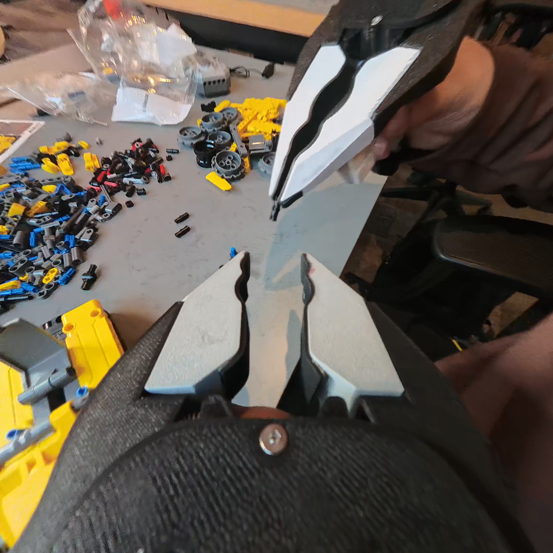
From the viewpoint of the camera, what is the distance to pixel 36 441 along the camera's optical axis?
0.341ft

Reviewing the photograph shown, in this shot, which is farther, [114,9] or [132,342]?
[114,9]

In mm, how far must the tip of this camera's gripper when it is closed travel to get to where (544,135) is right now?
231

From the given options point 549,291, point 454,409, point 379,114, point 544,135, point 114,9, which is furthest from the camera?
point 114,9

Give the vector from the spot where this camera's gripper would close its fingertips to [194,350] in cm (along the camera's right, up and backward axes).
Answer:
(-2.6, -3.9, 7.9)

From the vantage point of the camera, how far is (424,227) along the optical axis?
642mm

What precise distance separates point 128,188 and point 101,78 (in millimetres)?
259

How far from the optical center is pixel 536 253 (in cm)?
23.1

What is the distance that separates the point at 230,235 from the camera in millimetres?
240

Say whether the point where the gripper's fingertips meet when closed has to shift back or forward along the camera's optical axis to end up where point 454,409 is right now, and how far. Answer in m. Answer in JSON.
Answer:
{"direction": "back", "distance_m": 0.093}

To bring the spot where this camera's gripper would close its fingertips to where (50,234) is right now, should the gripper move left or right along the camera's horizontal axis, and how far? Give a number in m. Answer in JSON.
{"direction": "left", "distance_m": 0.214}

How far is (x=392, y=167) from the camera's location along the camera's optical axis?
0.725 feet

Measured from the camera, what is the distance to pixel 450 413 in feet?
0.19

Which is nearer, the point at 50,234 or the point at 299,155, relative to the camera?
the point at 299,155

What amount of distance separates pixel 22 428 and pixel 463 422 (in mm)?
198

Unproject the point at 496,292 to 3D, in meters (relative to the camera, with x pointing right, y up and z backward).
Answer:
(0.579, -0.043, -0.612)

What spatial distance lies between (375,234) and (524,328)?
946 millimetres

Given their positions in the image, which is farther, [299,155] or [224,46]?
[224,46]

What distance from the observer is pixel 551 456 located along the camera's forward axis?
109 millimetres

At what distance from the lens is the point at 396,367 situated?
0.225 ft

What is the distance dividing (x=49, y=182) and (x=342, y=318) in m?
0.36

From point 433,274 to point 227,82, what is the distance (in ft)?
2.09

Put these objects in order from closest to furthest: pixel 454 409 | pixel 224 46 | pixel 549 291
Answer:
pixel 454 409, pixel 549 291, pixel 224 46

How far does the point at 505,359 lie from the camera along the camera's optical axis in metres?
0.16

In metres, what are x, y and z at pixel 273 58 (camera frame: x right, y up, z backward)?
(-0.006, 0.488, -0.520)

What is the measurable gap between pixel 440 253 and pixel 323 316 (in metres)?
0.23

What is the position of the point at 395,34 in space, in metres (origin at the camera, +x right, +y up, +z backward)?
(0.066, 0.134, -0.128)
